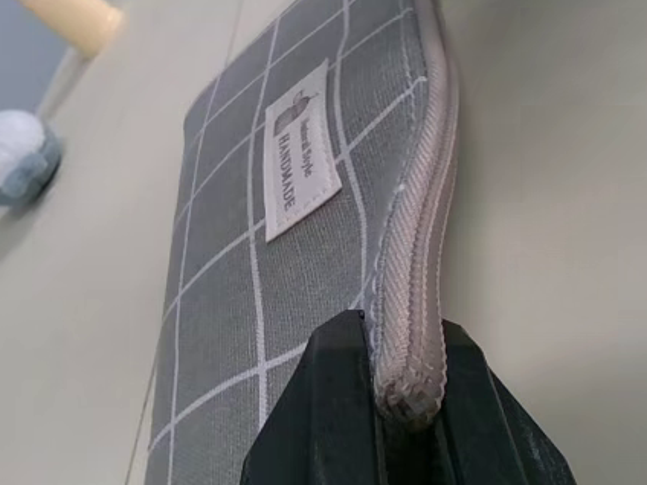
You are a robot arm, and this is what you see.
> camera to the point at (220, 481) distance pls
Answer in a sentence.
The distance between the lens and the point at (220, 481) is 11.9 cm.
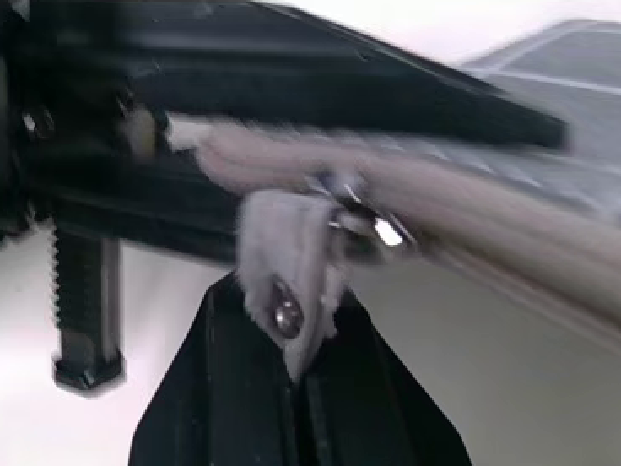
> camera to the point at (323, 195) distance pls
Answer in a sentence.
The distance between the lens and the point at (323, 195) is 7.1 cm.
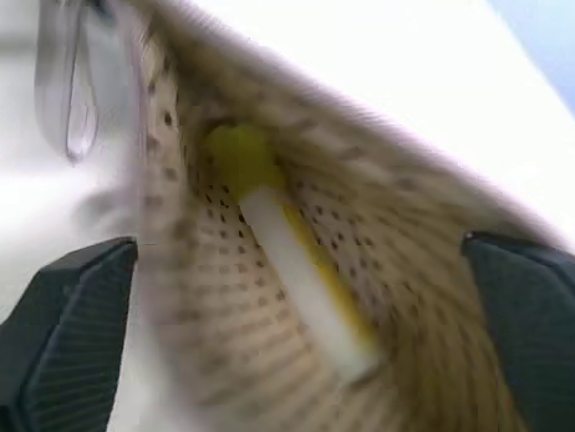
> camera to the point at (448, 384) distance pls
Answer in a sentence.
The distance between the lens and the point at (448, 384) is 14.0 cm.
